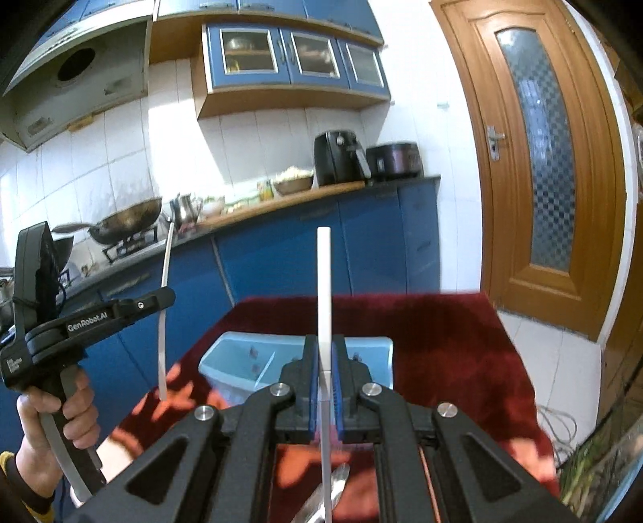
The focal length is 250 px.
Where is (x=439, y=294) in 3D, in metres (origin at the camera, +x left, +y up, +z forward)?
(-0.234, -0.030, 0.455)

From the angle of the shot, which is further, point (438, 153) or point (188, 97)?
point (438, 153)

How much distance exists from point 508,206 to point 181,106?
5.661 ft

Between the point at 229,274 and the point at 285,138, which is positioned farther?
the point at 285,138

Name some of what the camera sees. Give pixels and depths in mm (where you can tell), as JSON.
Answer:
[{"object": "wooden door", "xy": [551, 169]}, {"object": "red patterned blanket", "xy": [442, 342], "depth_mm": 327}, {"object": "light blue utensil box", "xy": [240, 364], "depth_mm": 277}, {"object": "metal utensil", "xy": [338, 480], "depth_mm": 173}]

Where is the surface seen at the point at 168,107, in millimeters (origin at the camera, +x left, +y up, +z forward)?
(743, 831, 797)

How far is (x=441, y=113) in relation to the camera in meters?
1.031

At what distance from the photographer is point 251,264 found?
0.739 m

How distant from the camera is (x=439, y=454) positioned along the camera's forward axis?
5.6cm

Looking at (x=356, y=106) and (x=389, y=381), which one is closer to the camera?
(x=389, y=381)

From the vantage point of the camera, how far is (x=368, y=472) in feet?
0.592

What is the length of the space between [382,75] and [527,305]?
1626 mm

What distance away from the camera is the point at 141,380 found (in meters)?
0.574

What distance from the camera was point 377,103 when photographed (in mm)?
1264

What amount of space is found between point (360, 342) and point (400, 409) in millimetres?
154

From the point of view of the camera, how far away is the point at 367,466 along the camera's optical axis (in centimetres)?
18.8

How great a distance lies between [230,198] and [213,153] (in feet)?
0.825

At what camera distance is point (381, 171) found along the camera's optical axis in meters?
1.238
